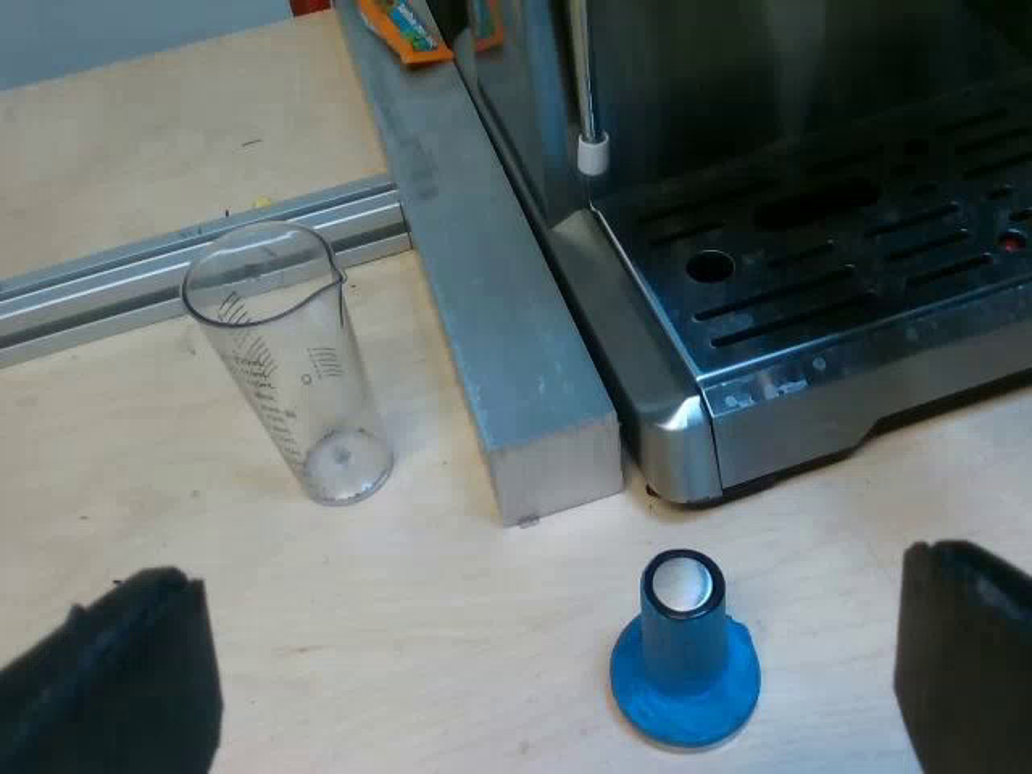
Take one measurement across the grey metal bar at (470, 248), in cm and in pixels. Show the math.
Physical size ≈ 4.9 cm
Edges: (423, 264), (530, 229)
Size in pixels = √((530 − 423)² + (264 − 229)²) = 113 px
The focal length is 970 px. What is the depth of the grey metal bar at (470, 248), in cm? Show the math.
Depth = focal length × physical size / size in pixels = 970 × 4.9 / 113 = 42.1 cm
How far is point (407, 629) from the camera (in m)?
0.367
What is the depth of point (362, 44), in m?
0.552
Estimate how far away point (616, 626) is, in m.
0.357
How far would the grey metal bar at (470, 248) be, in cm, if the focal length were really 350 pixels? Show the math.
Depth = focal length × physical size / size in pixels = 350 × 4.9 / 113 = 15.2 cm
